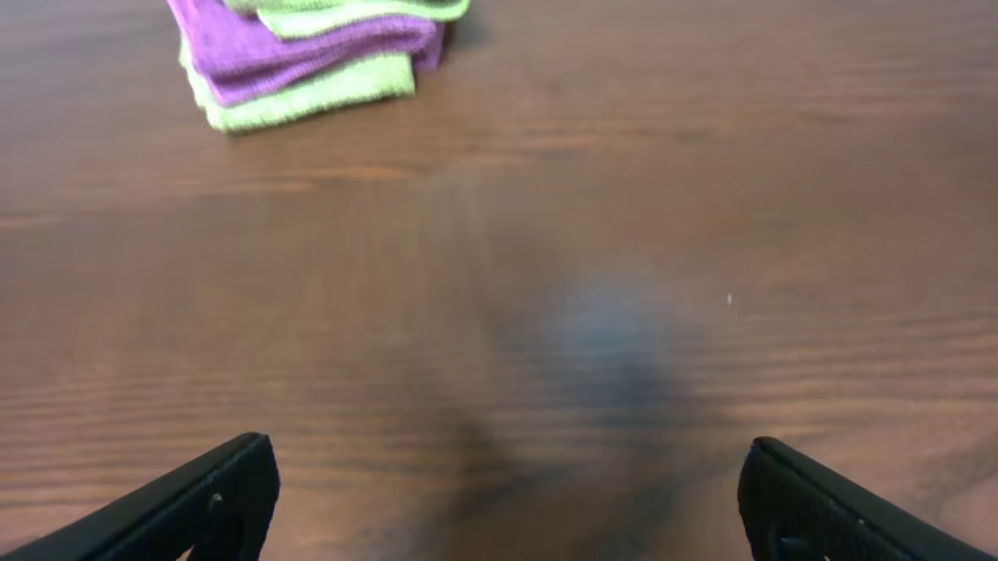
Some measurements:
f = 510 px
What's the spacing between the jaw tips and the purple cloth at [247, 61]? (in inches) Round it. Digits only.
Answer:
12
Which way is the green cloth at [371, 78], left or right of the gripper jaws?
Answer:
left
vertical offset of the green cloth at [371, 78] from the tool axis in the tool frame? (in inches) Round it.
Answer:
up: 2
